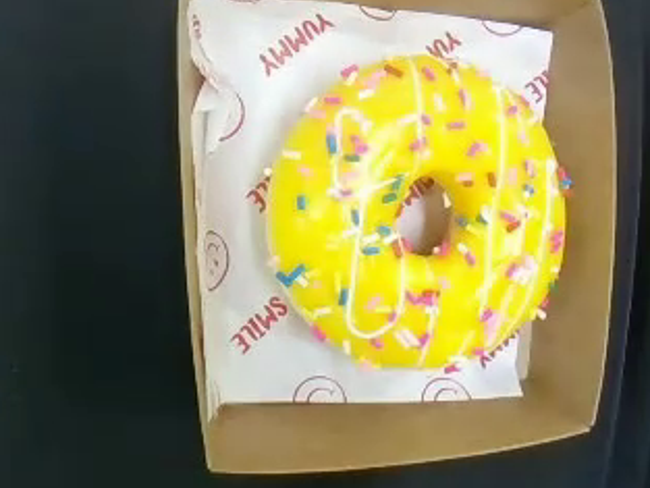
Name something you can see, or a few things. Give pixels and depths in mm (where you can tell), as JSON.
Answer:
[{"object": "yellow-glazed donut", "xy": [414, 212]}, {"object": "black tray", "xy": [61, 239], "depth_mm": 222}]

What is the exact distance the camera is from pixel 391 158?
202 mm

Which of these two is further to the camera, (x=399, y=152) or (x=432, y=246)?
(x=432, y=246)

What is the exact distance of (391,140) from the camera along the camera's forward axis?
20.2 centimetres

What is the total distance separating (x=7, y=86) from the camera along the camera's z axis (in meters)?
0.214

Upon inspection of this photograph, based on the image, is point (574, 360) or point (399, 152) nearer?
point (399, 152)

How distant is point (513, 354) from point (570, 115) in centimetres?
8.4

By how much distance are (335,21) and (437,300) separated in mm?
92

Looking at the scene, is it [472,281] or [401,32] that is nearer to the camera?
[472,281]

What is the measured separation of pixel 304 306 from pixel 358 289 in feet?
0.056

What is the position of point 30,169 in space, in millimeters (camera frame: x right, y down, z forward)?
(-90, -25, 218)

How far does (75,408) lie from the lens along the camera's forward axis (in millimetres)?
227

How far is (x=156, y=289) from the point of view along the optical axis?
23.0cm

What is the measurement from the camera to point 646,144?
26.7cm

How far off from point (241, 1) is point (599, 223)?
0.132 m

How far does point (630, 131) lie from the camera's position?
26.6cm

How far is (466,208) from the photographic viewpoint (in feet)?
0.702

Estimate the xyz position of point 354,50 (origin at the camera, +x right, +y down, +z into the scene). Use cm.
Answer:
(1.0, -6.1, 23.3)
